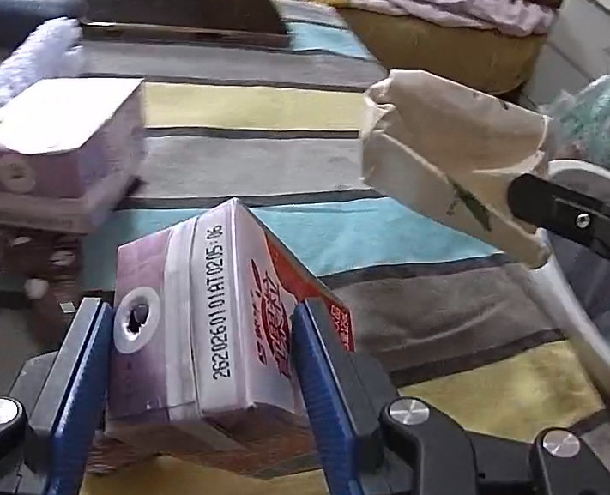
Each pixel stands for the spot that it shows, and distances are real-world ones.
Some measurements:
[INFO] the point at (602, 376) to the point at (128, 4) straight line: 385 mm
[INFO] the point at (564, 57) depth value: 979 mm
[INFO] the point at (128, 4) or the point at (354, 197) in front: the point at (354, 197)
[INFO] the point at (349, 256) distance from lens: 243 mm
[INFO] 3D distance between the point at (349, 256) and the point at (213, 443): 151 mm
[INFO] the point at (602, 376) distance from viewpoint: 249 mm
